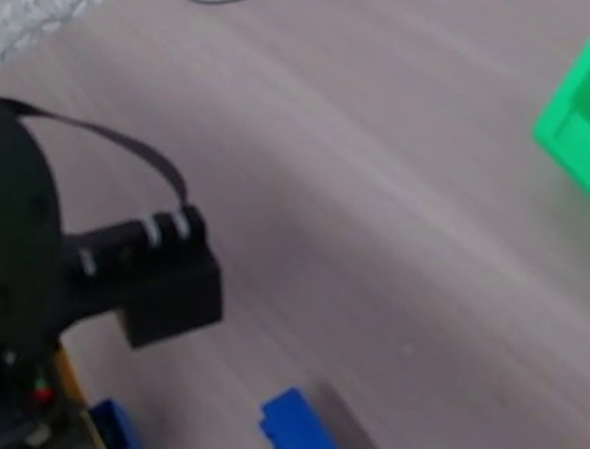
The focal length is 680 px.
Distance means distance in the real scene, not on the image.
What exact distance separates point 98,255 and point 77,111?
295mm

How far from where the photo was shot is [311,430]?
277 mm

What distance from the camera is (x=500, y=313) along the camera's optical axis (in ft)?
1.063

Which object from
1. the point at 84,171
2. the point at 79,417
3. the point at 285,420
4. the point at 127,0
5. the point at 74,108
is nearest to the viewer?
the point at 79,417

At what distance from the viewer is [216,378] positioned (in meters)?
0.337

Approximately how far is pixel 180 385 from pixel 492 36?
1.052 feet

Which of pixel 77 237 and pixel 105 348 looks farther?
pixel 105 348

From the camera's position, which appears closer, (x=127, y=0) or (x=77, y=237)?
(x=77, y=237)

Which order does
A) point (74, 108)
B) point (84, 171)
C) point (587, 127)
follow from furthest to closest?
point (74, 108)
point (84, 171)
point (587, 127)

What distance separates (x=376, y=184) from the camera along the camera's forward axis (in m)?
0.394

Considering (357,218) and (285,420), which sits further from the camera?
(357,218)

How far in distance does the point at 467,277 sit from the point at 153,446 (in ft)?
0.601

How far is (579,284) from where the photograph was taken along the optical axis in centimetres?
32.3

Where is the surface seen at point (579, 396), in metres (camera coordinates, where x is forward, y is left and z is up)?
(0.286, -0.130, -0.082)

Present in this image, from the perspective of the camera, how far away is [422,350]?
0.322 meters

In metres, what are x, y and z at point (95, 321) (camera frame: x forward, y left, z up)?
(0.374, 0.116, -0.056)

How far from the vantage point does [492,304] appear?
0.328 metres

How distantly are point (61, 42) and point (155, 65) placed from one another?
127 mm

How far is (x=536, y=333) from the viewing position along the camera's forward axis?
0.312 metres

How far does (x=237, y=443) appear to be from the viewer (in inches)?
12.27

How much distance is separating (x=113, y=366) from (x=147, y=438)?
50 millimetres

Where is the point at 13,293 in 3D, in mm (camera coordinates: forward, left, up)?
(154, 70, -17)

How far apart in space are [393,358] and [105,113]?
296 millimetres
